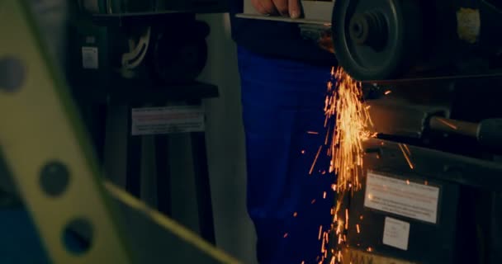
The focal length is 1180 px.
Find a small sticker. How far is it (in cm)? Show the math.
Pixel: (167, 120)
Opposite edges: (132, 122), (204, 118)
Span in the image = √((204 - 132)² + (122 - 118)²) = 72 px
Actual span ≈ 27.6 cm
Depth = focal length · actual span / span in the image = 1180 · 27.6 / 72 = 452.3 cm
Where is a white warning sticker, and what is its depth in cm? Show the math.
Pixel: (401, 197)
Opposite edges: (366, 187), (437, 207)
Span in the image = √((437 - 366)² + (207 - 187)²) = 74 px
Actual span ≈ 18.6 cm
Depth = focal length · actual span / span in the image = 1180 · 18.6 / 74 = 296.6 cm
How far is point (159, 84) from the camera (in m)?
4.356
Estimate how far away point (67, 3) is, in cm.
451.9
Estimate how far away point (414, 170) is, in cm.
293.5
